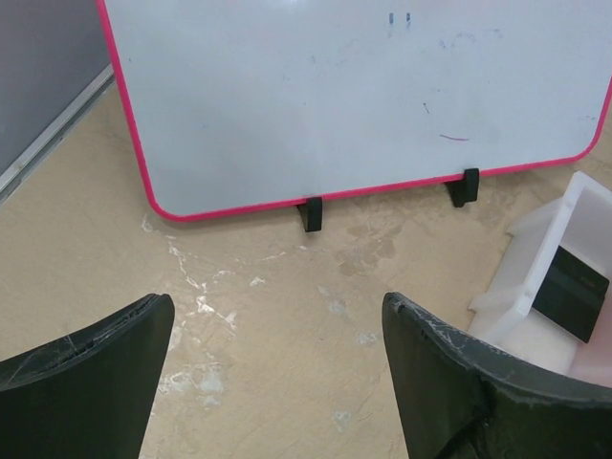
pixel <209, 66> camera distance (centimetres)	29.1
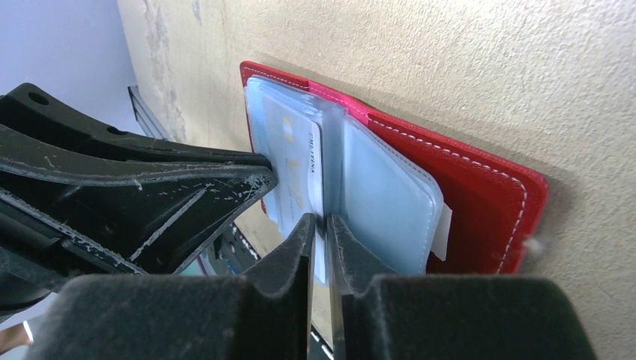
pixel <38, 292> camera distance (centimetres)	15.4
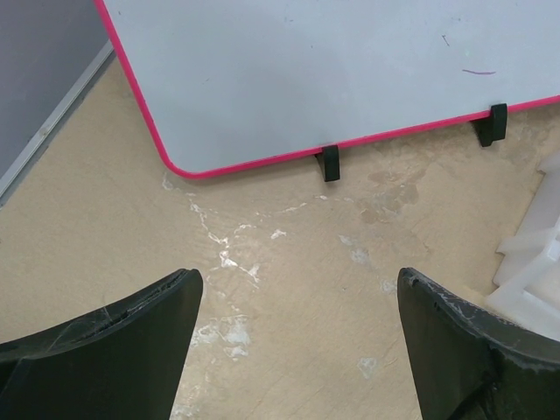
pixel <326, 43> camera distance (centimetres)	26.9
